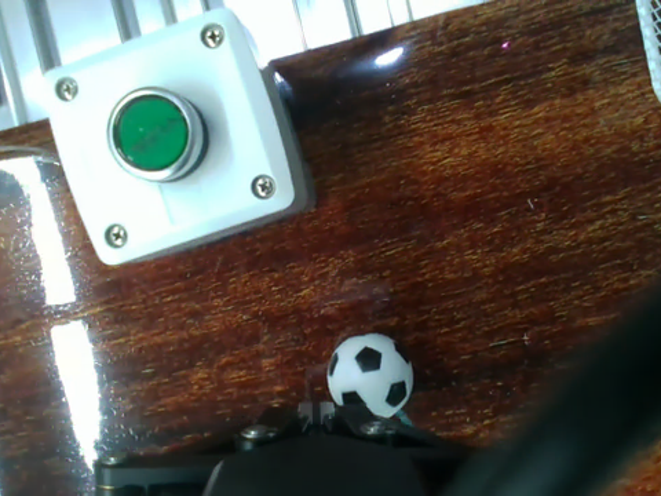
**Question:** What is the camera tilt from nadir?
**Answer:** approximately 5°

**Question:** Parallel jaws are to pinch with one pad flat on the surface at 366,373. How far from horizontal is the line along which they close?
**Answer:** approximately 70°

